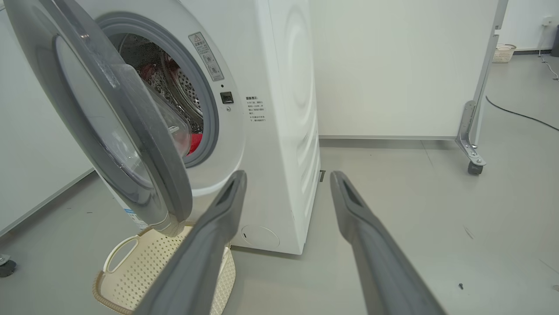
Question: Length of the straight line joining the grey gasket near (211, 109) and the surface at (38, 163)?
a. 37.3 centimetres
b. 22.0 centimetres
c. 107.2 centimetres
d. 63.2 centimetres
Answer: c. 107.2 centimetres

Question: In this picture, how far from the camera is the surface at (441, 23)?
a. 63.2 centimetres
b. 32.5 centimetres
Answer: a. 63.2 centimetres

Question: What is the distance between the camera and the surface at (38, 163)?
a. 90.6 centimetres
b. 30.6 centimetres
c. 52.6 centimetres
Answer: a. 90.6 centimetres

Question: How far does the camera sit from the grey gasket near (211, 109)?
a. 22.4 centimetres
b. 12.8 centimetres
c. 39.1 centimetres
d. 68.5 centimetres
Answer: c. 39.1 centimetres

